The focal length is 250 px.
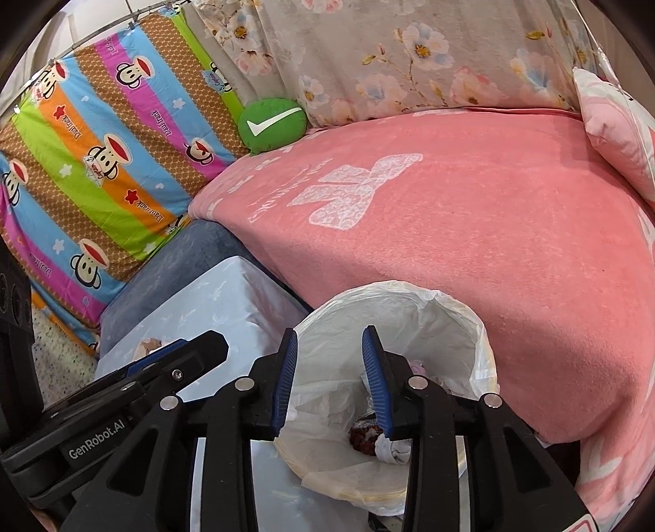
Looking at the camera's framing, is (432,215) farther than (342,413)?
No

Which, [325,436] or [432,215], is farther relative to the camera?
[432,215]

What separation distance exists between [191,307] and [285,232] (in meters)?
0.268

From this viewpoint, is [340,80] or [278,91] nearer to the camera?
[340,80]

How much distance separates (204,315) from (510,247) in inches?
20.16

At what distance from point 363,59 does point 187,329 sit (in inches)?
38.03

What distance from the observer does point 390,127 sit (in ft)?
2.240

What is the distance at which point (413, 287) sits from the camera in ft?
0.933

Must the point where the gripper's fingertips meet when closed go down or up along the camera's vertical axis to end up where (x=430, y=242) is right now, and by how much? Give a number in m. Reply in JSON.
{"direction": "up", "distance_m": 0.077}

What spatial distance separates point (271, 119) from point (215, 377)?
45.60 inches

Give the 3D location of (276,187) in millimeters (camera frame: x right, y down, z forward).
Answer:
(-147, -245, 666)

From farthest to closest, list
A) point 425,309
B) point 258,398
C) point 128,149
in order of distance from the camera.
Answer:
point 128,149
point 425,309
point 258,398

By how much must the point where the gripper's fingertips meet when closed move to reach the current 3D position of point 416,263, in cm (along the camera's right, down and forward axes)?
(10.0, -5.1, 15.4)

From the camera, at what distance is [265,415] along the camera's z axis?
0.070 meters

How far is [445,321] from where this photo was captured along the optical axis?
0.271 metres

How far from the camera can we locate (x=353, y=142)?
0.691 m

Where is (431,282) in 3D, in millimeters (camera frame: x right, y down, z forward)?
(114, 8, 268)

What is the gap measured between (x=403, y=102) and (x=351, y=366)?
866mm

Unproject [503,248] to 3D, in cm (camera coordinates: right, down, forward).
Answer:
(19.9, -3.1, 24.0)

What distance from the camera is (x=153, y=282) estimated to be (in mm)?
760

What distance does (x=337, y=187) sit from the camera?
0.499 meters

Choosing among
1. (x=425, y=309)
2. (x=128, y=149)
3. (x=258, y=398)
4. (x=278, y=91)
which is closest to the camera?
(x=258, y=398)

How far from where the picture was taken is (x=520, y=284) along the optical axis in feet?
0.668

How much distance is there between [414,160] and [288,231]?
290 millimetres

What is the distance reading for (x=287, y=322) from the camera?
20.84 inches

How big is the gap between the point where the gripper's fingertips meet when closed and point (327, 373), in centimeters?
24.9

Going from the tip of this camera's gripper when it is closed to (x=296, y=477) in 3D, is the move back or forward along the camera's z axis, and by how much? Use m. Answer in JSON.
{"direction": "forward", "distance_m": 0.063}
